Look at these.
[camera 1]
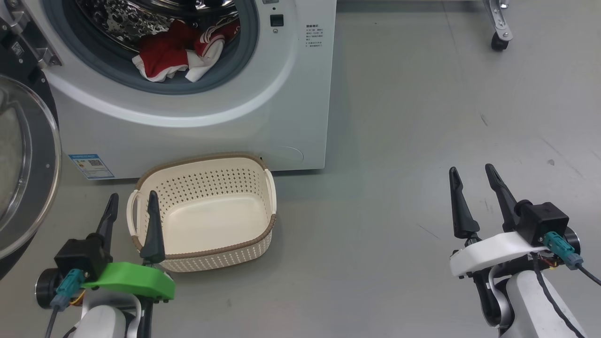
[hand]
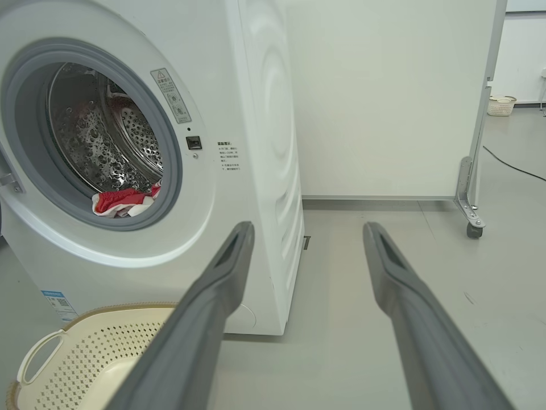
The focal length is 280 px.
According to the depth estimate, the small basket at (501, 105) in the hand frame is 2.36 metres from the camera.
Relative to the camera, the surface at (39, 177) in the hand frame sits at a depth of 0.57 metres.
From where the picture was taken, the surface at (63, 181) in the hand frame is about 0.60 metres away.
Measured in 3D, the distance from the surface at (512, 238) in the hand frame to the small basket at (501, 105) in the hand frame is 2.16 metres.
